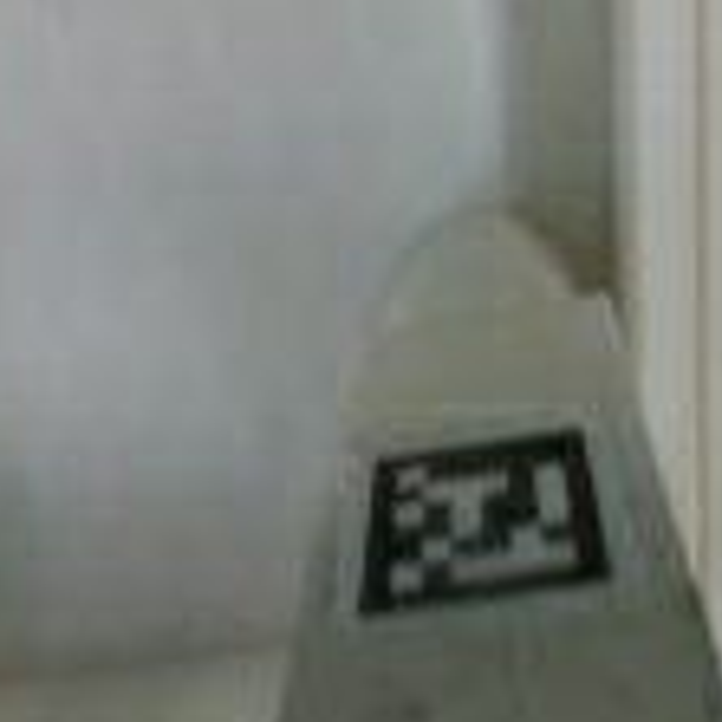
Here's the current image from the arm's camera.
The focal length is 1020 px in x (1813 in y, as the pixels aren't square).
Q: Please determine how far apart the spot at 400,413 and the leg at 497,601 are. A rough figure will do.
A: 3 cm
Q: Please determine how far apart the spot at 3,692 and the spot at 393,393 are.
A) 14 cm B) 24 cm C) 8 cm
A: C) 8 cm
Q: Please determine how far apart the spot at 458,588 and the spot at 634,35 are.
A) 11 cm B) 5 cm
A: B) 5 cm
